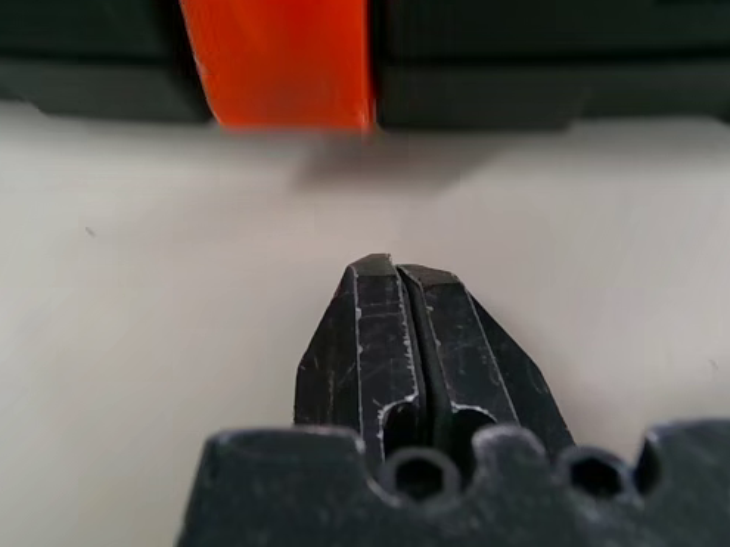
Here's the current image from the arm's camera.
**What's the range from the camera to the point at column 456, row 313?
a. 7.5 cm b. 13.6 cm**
a

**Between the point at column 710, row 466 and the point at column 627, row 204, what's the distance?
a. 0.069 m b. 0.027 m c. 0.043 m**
a

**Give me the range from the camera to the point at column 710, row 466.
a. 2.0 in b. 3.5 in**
a

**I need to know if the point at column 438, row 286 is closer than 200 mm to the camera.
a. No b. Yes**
b

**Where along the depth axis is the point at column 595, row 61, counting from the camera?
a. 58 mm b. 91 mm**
b

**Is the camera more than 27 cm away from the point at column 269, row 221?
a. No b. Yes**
a

